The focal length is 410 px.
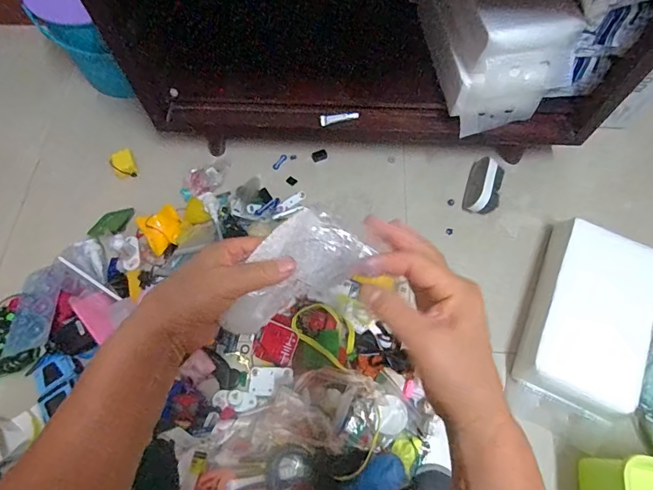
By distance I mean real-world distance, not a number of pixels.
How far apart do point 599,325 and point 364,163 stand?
53.2cm

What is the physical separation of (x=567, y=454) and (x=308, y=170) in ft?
2.328

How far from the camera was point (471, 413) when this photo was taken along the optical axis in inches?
9.95

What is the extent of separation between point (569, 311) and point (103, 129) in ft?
3.507

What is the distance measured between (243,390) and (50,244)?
716 millimetres

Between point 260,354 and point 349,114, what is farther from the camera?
point 349,114

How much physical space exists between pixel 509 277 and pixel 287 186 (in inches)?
18.97

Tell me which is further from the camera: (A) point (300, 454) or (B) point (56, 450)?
(A) point (300, 454)

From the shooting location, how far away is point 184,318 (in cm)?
29.4

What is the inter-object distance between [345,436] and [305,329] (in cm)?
18.8

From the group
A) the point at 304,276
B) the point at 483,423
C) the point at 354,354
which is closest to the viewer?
the point at 483,423

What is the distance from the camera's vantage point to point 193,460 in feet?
2.038

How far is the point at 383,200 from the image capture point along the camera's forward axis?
86.8 centimetres

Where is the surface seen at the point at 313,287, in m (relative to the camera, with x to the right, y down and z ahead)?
(-0.011, 0.036, 0.352)

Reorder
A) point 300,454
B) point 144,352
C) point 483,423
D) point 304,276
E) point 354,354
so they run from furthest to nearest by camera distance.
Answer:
point 354,354, point 300,454, point 304,276, point 144,352, point 483,423

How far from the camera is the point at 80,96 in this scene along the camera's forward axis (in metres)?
0.910

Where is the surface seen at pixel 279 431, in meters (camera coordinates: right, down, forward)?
(-0.074, 0.293, 0.645)

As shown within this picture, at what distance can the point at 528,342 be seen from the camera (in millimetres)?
721

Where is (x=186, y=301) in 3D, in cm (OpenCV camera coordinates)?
(-10.2, 4.1, 29.7)

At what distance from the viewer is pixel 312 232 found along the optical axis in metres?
0.318

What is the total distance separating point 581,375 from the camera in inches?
25.96

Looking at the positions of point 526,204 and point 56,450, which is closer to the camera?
point 56,450

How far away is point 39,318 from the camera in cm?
69.7
